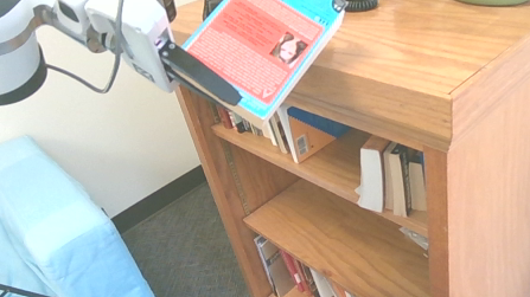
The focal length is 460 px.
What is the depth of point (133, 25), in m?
0.467
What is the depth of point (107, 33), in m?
0.531
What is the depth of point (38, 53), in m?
0.560
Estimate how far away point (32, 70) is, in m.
0.558
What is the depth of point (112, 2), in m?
0.462
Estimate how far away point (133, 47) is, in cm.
54.3
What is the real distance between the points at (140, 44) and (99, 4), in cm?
6.3
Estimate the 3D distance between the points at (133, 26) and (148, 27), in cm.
1.5
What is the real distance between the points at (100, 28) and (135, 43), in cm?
5.0
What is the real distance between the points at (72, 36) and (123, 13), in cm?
12.2
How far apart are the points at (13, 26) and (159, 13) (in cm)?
15.7
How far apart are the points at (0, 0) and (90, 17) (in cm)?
8.3
